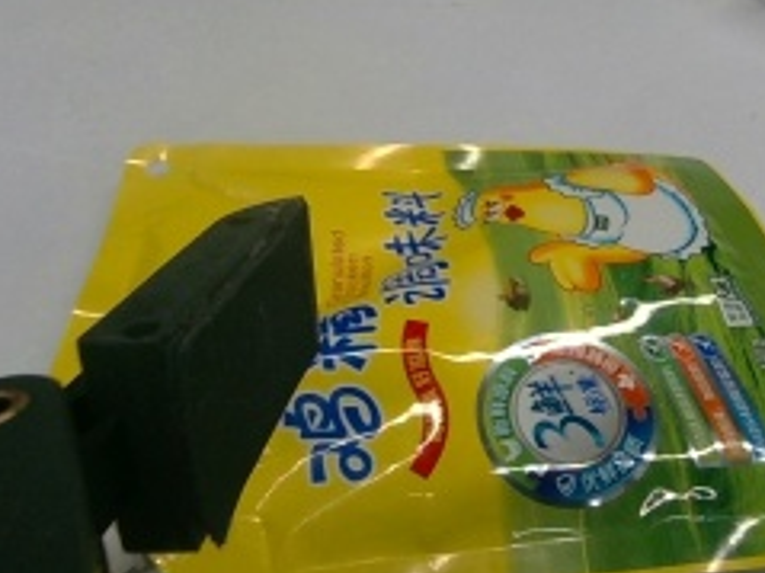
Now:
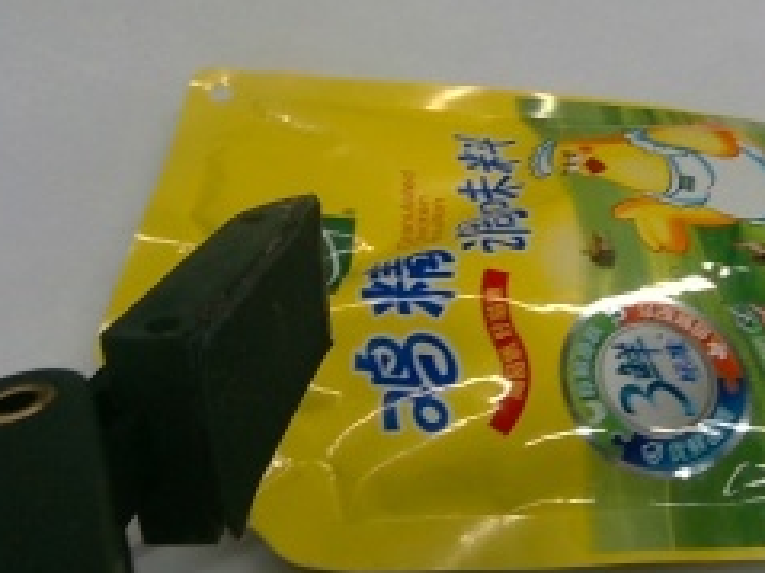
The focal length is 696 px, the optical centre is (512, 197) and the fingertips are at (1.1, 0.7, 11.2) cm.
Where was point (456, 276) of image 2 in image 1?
[378, 330]
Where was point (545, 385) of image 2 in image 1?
[463, 429]
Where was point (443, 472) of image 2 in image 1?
[368, 518]
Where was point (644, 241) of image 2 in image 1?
[559, 282]
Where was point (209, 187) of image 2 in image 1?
[145, 260]
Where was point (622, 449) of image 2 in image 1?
[537, 483]
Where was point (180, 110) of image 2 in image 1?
[118, 187]
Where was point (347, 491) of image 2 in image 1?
[276, 543]
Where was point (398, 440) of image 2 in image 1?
[325, 490]
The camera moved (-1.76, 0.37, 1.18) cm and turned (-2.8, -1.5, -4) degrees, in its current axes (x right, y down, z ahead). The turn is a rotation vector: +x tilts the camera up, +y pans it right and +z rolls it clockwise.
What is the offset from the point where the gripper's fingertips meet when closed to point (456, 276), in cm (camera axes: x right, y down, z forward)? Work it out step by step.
In image 1: (378, 330)
Lens distortion: small
Without the rotation = (378, 330) rotated by (2.8, 1.5, 4) degrees = (390, 286)
Shift in x = 390 - 456 = -66 px
Pixels from centre = 390 - 512 = -122 px
Depth = (focal length * move right - pixels from centre * move ahead) / shift = (696 * (-1.76) - (-122) * 1.18) / (-66) = (-1224.96 - (-143.96)) / (-66) = -1081 / (-66) = 16.4 cm
Right of the camera = (x - centre x) * depth / focal length = (456 - 512) * 16.4 / 696 = -1.3 cm
Down from the camera = (y - centre y) * depth / focal length = (276 - 197) * 16.4 / 696 = 1.9 cm
Offset = (right, down, depth) - fingertips = (-1.3, 1.9, 16.4) - (1.1, 0.7, 11.2) = (-2.4, 1.2, 5.2) cm
Between the fingers? no
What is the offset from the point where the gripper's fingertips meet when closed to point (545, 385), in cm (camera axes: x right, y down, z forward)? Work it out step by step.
In image 1: (463, 429)
Lens distortion: small
Without the rotation = (463, 429) rotated by (2.8, 1.5, 4) degrees = (467, 388)
Shift in x = 467 - 545 = -78 px
Pixels from centre = 467 - 512 = -45 px
Depth = (focal length * move right - pixels from centre * move ahead) / shift = (696 * (-1.76) - (-45) * 1.18) / (-78) = (-1224.96 - (-53.1)) / (-78) = -1171.86 / (-78) = 15.0 cm
Right of the camera = (x - centre x) * depth / focal length = (545 - 512) * 15.0 / 696 = 0.7 cm
Down from the camera = (y - centre y) * depth / focal length = (385 - 197) * 15.0 / 696 = 4.1 cm
Offset = (right, down, depth) - fingertips = (0.7, 4.1, 15.0) - (1.1, 0.7, 11.2) = (-0.4, 3.4, 3.8) cm
Between the fingers? no
